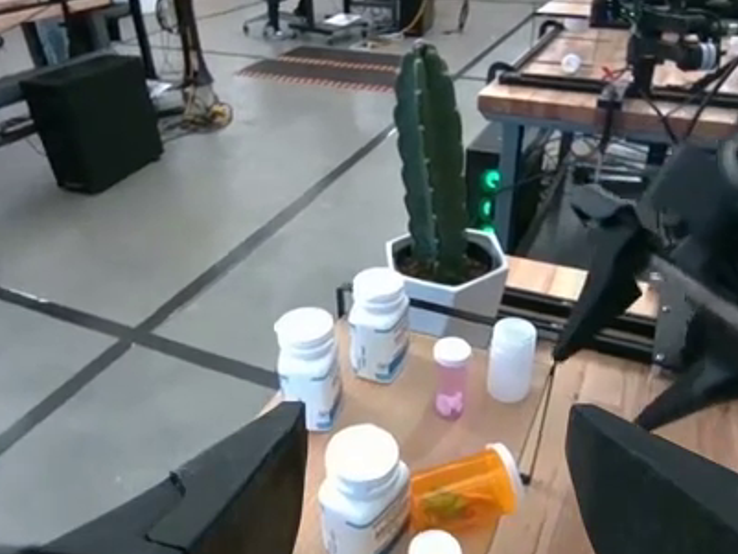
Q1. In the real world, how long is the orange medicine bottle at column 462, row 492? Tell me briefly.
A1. I'd put the orange medicine bottle at column 462, row 492 at 6.9 cm.

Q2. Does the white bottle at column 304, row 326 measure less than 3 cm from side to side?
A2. no

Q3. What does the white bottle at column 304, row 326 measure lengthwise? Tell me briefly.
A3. About 9.1 cm.

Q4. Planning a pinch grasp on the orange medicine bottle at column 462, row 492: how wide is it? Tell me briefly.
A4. My estimate is 4.3 cm.

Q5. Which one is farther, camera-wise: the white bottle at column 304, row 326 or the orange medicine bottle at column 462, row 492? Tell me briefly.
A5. The white bottle sits farther back.

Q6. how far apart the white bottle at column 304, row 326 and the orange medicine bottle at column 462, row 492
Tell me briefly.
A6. About 15.5 cm, straight-line.

